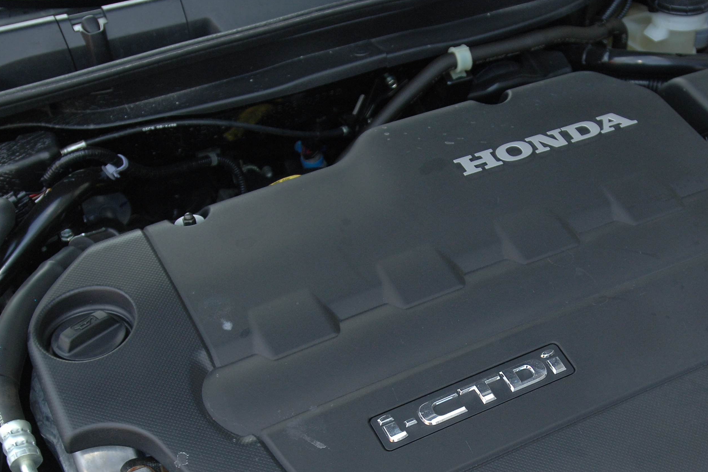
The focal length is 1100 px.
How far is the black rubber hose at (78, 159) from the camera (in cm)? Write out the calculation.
Edges: (41, 181), (116, 153)
Real size ≈ 8.7 cm
Size in the image = sqrt((116 - 41)^2 + (181 - 153)^2) = 80 px
Depth = focal length * real size / size in the image = 1100 * 8.7 / 80 = 119.6 cm
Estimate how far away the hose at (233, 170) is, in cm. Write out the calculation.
Edges: (219, 154), (244, 193)
Real size ≈ 5.3 cm
Size in the image = sqrt((244 - 219)^2 + (193 - 154)^2) = 46 px
Depth = focal length * real size / size in the image = 1100 * 5.3 / 46 = 126.7 cm
